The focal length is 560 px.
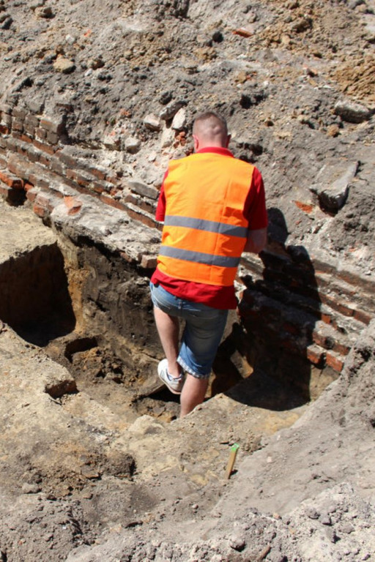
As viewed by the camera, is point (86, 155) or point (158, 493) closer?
point (158, 493)

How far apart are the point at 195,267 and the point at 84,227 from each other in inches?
56.8

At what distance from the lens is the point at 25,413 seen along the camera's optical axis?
3043 millimetres

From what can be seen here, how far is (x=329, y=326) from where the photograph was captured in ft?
11.2

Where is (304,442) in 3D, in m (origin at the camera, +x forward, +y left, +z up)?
(2.72, -0.56, -0.78)

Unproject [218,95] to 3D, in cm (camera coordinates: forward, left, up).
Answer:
(433, -24, 142)

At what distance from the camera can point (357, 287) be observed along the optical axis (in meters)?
3.31

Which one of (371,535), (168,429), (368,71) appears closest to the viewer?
(371,535)

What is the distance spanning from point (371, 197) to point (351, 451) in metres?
1.62

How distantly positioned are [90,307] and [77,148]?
134 cm

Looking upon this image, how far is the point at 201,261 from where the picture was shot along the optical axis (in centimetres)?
311

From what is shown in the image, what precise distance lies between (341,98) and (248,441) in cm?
252

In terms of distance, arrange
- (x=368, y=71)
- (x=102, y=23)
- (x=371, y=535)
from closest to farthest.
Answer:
1. (x=371, y=535)
2. (x=368, y=71)
3. (x=102, y=23)

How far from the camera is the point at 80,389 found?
13.7 feet

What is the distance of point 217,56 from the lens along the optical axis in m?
4.71

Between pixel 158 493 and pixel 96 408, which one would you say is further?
pixel 96 408

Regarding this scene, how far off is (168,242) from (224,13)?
2843 millimetres

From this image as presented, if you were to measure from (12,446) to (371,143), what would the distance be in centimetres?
290

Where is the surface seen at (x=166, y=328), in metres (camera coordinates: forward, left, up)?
(3.46, 0.13, -0.29)

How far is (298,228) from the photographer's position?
365cm

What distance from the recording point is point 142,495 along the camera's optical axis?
263 centimetres

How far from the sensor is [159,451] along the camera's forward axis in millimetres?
3018

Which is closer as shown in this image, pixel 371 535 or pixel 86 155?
pixel 371 535
